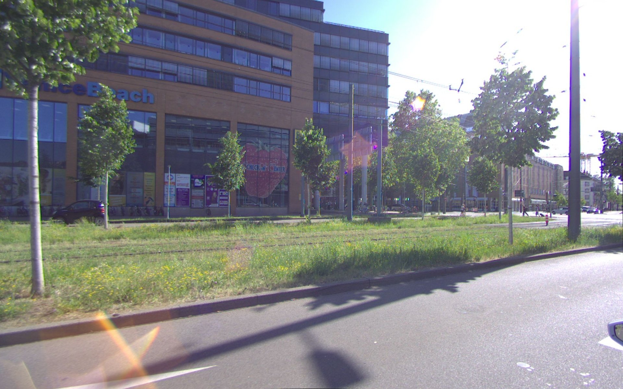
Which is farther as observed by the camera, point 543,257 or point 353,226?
point 353,226

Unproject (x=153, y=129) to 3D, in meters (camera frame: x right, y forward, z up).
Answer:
(-16.80, 33.42, 6.82)

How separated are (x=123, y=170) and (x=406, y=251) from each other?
33.3 m

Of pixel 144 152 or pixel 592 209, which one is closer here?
pixel 144 152

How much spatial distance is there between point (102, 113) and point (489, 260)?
1671cm

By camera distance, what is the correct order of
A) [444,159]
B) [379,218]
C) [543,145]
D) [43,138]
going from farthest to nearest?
1. [444,159]
2. [43,138]
3. [379,218]
4. [543,145]

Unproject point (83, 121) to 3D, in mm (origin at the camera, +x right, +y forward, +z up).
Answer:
(-10284, 14279, 3250)

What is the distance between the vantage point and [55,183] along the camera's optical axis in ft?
99.3

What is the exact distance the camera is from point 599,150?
1710 centimetres

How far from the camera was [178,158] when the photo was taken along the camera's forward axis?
3459 cm

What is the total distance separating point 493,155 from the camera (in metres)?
10.8

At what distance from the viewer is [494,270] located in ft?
22.2

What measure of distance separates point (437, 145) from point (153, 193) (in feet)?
130

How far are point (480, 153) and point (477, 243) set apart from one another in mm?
2928

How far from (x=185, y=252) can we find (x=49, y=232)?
7.00 meters

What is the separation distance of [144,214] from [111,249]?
23.5 meters

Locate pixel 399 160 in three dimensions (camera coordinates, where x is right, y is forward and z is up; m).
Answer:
(14.25, 53.08, 5.75)

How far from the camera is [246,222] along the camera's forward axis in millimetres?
18543

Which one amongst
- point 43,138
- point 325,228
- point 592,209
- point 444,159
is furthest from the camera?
point 592,209

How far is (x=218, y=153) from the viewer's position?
98.2 ft

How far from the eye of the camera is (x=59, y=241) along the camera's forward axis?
10966 millimetres

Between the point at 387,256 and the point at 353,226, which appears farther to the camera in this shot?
the point at 353,226

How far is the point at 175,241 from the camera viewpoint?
1150 cm
